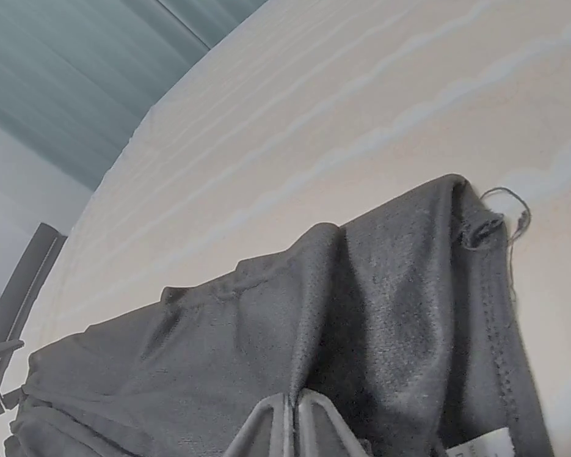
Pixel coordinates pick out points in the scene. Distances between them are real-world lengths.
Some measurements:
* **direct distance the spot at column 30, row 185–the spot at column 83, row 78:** 2.9 feet
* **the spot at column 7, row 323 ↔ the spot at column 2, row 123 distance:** 4.7 feet
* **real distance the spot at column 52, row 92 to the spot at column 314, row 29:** 6.9 feet
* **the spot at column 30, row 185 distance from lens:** 6.2 feet
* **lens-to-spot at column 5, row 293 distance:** 5.3 feet
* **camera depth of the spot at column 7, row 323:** 5.1 feet
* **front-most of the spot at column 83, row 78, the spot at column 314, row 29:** The spot at column 314, row 29
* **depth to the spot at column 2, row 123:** 5.8 feet
